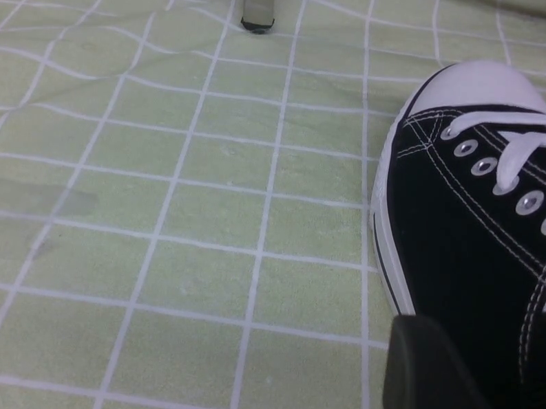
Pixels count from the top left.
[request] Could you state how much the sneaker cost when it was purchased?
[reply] The purchase price of the sneaker cannot be determined from the photo.
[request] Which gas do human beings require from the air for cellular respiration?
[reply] Human beings require oxygen for cellular respiration.
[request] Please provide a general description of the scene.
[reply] A black canvas shoe with a white toe cap and white laces rests on a pale green cloth patterned with a white grid. A dark object intrudes at the bottom edge, and part of a small object with a dark tip is visible at the top edge.
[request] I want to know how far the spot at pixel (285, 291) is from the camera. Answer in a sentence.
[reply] The camera is 26.2 centimeters from the spot at pixel (285, 291).
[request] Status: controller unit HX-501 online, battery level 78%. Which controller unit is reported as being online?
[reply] Controller unit HX-501.
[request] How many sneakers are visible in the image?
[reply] One sneaker is visible in the image.
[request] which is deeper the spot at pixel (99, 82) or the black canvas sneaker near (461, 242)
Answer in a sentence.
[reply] It would be the spot at pixel (99, 82).
